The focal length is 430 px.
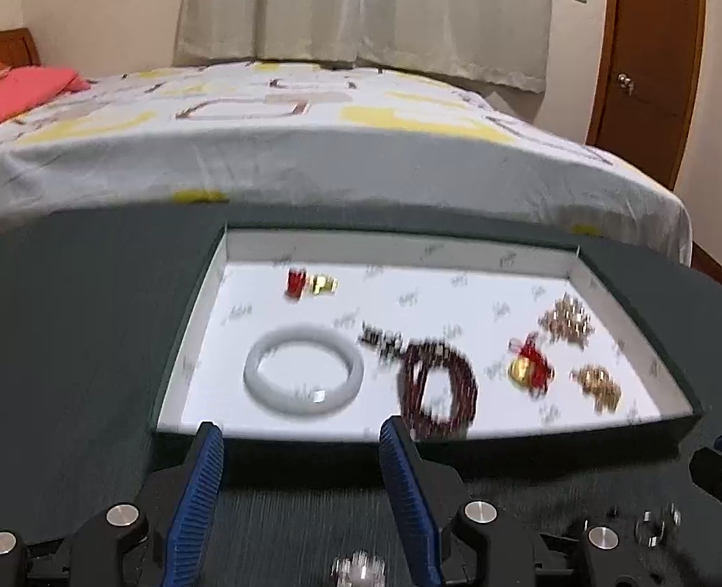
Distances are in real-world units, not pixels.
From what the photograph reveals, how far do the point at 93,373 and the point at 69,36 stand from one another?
2.175 m

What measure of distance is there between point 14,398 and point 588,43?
2481 millimetres

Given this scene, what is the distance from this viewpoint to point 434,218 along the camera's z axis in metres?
0.535

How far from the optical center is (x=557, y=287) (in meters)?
0.378

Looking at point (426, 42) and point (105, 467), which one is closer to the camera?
point (105, 467)

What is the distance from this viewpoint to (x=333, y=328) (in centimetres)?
29.0

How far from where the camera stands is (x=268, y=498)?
0.178 metres

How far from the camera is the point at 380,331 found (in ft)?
0.940

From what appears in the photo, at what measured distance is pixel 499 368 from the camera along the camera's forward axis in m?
0.274

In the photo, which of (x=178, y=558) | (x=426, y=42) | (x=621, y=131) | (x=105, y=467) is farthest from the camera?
(x=621, y=131)

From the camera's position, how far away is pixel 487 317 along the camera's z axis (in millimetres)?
322

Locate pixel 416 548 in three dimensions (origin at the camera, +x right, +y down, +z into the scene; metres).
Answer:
(0.013, 0.052, 0.077)

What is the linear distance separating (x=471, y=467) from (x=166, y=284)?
0.273m

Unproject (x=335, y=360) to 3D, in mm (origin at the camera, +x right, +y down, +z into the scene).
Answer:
(-16, 41, 263)

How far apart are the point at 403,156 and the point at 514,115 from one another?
1.699 meters

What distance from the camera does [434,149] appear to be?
1.801 ft

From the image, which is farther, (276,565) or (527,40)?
(527,40)

